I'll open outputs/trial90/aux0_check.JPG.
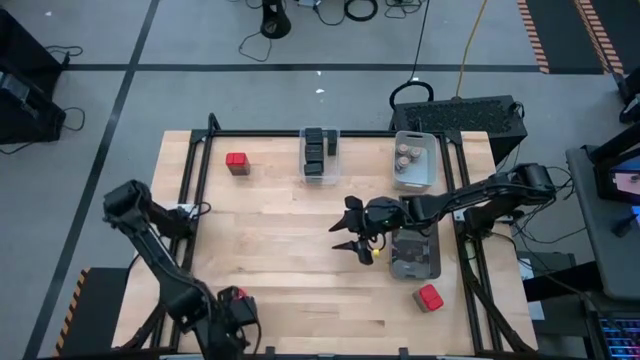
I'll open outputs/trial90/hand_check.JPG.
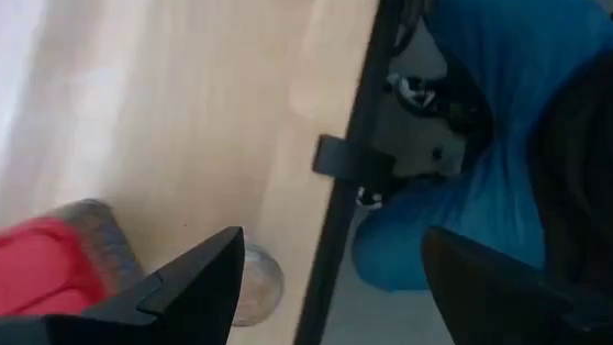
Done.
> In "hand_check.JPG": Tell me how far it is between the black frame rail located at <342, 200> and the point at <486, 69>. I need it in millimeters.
483
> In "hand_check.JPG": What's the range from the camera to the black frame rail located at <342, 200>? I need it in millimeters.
243
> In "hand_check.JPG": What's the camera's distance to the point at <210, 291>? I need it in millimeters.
78
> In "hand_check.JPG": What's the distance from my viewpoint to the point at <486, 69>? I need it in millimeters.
596
